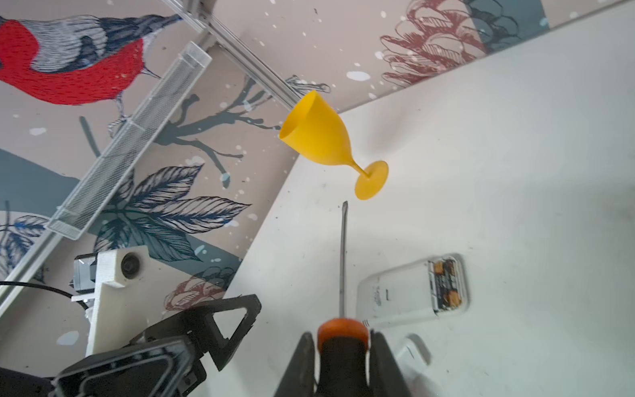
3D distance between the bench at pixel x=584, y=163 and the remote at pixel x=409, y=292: 7.7 in
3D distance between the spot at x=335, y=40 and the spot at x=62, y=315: 31.6 in
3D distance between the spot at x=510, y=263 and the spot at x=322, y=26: 21.3 in
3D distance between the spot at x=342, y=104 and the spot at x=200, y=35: 15.6 in
